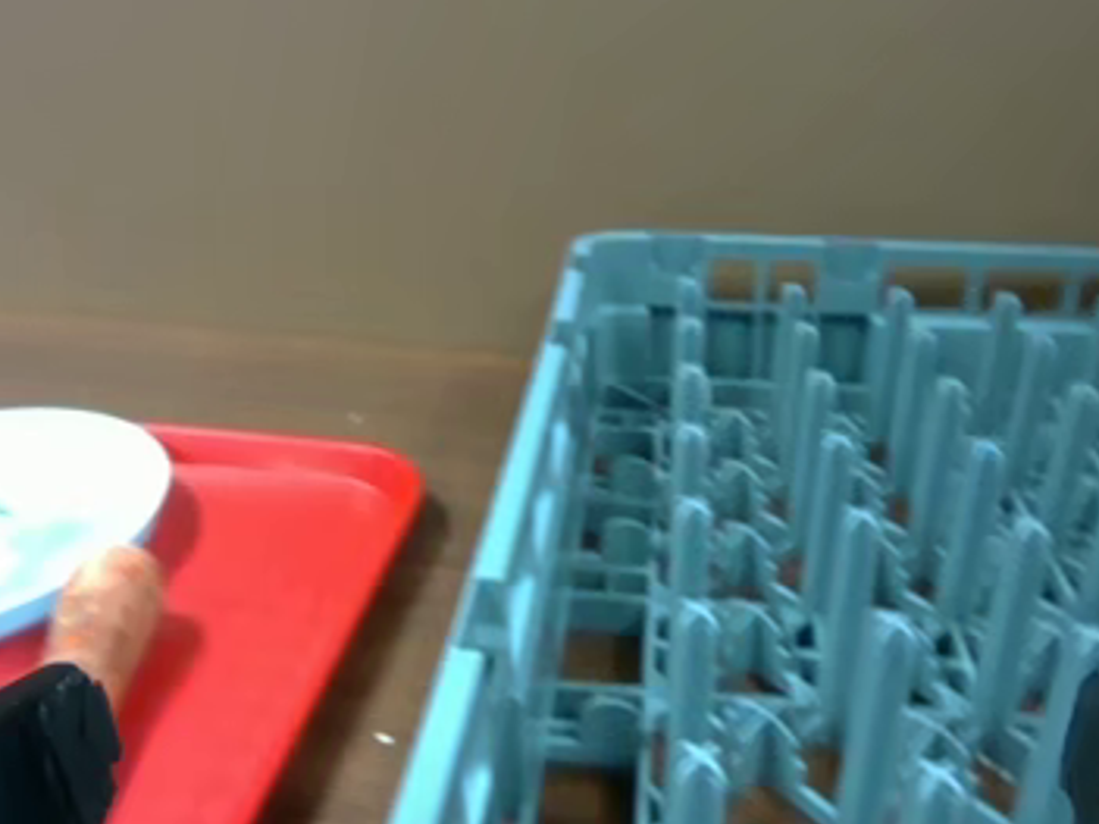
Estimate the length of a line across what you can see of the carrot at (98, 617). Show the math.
Physical size ≈ 3.4 cm
Endpoints: (60, 601), (149, 640)
Size in the image = sqrt((149 - 60)^2 + (640 - 601)^2) = 97 px
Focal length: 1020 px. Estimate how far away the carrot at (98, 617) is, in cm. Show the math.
Depth = focal length * physical size / size in the image = 1020 * 3.4 / 97 = 35.8 cm
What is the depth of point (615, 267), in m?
0.561
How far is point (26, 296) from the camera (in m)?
0.708
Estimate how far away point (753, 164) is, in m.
0.582
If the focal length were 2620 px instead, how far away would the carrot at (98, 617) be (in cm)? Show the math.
Depth = focal length * physical size / size in the image = 2620 * 3.4 / 97 = 91.8 cm
